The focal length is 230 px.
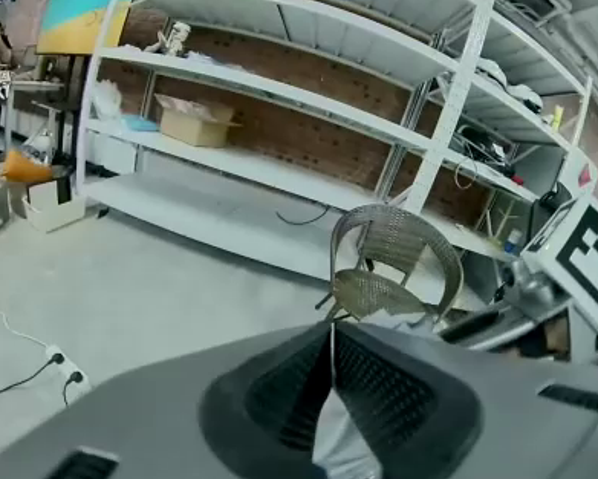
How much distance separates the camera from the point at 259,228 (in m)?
1.538

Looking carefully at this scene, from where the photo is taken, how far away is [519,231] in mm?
1157

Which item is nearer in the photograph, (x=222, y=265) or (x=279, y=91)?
(x=279, y=91)

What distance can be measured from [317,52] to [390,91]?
0.598 m

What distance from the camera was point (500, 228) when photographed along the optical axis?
1.193 m

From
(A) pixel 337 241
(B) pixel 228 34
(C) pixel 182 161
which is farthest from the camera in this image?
(C) pixel 182 161

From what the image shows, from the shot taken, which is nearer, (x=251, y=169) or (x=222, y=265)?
(x=251, y=169)

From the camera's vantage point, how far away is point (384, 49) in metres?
0.937

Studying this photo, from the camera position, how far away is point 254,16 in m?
0.982

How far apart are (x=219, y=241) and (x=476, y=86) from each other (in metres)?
1.616

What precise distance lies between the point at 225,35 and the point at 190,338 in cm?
193.8

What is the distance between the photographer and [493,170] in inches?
37.56

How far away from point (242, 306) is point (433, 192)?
1652 millimetres

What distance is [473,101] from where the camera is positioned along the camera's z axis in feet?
3.492

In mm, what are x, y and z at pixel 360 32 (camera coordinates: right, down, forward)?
(281, -1020, 854)

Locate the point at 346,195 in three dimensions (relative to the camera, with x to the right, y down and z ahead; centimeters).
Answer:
(26.3, -24.7, 125.4)

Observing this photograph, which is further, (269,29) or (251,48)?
(251,48)

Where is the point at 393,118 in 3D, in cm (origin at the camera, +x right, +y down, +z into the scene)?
(69.1, -88.9, 147.0)

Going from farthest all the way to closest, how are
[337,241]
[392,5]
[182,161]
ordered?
[182,161]
[392,5]
[337,241]

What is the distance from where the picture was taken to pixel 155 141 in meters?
1.070

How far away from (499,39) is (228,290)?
216.3 centimetres

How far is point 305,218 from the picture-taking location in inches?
71.83

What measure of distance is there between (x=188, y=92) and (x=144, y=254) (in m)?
1.236
